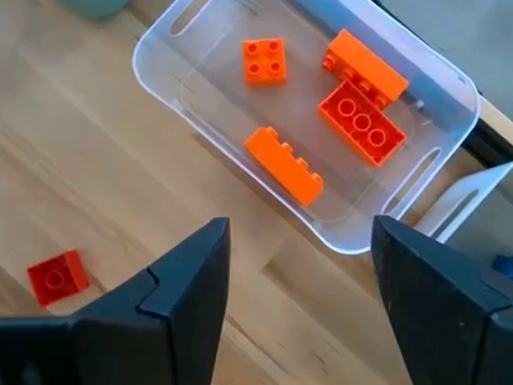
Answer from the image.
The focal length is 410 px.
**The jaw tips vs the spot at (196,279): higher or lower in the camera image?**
higher

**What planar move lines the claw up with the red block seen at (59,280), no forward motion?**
left: 169 mm; down: 133 mm

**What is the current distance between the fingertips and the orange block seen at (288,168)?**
about 186 mm

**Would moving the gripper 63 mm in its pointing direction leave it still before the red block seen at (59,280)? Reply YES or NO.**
YES

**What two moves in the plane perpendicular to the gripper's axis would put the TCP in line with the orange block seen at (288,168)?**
right: 5 mm; down: 50 mm

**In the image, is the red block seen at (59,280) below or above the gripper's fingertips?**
below

